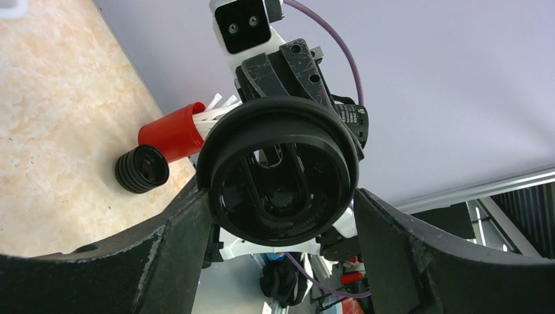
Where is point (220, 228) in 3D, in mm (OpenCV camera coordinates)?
(-121, 141, 557)

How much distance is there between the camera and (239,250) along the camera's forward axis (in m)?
0.543

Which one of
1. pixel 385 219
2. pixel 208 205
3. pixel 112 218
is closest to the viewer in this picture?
pixel 385 219

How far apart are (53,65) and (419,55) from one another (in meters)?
0.760

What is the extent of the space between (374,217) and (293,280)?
92.2 centimetres

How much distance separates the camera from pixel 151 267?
0.259ft

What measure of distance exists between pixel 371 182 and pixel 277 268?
414 millimetres

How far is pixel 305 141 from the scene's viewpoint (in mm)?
133

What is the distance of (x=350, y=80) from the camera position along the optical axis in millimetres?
715

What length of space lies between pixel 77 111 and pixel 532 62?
0.977 m

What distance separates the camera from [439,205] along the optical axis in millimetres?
832

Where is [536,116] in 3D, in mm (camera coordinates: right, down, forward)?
(633, -102, 696)

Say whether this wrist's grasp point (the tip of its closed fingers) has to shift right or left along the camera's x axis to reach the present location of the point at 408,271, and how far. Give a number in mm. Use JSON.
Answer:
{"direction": "right", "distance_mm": 37}

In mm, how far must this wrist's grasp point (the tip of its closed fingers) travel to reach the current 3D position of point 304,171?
17

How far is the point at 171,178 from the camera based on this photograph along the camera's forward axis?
2.300 feet

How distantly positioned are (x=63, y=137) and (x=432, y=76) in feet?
2.578

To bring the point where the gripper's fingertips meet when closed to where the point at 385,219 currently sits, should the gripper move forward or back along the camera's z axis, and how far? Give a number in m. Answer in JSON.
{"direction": "back", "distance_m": 0.049}

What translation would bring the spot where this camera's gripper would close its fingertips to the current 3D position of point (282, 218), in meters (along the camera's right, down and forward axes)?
(0.000, 0.014, 0.005)

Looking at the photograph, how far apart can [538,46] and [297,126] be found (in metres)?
0.789

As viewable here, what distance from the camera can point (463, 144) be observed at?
74.9 cm

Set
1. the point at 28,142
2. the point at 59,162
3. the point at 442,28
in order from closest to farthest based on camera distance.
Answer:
1. the point at 28,142
2. the point at 59,162
3. the point at 442,28

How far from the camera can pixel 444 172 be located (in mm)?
793

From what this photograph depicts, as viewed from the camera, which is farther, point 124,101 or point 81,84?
point 124,101

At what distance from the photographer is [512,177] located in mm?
772

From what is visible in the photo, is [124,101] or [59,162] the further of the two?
[124,101]

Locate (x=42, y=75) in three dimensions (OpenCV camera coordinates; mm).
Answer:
(-418, -143, 488)

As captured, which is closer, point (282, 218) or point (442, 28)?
point (282, 218)
